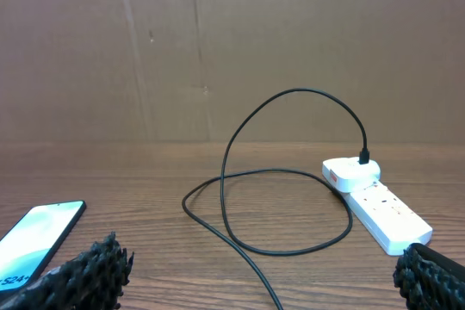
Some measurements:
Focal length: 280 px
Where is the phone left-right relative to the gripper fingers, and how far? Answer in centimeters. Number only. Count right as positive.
-30.0
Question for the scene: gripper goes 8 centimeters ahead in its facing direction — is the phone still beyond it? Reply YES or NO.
YES
